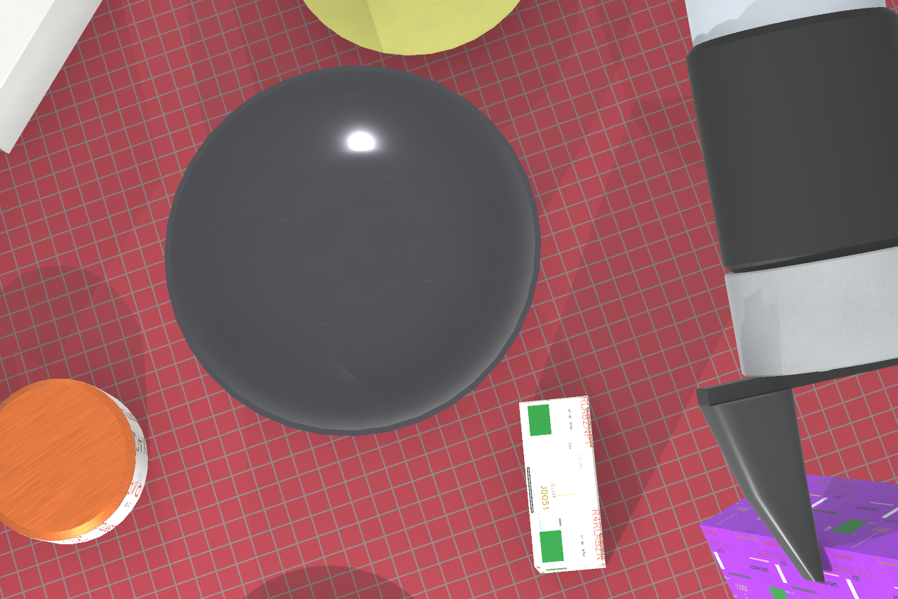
please estimate depth for the box at (x=562, y=485)
Use inches. Leave out the unit. -> 36.2
Please report the distance between the lens and the bowl at (x=352, y=250). Use inches. Leave out the unit. -> 40.3
From where this photo was taken, how far away is the can at (x=68, y=461)? Use inches. Leave out the unit. -> 38.7
Which of these two is further from the camera: the spot at pixel (x=74, y=487), the spot at pixel (x=732, y=433)? -> spot at pixel (x=74, y=487)
Tell me the distance from the viewpoint to the spot at pixel (x=252, y=160). Use inches. Leave out the unit. -> 39.7
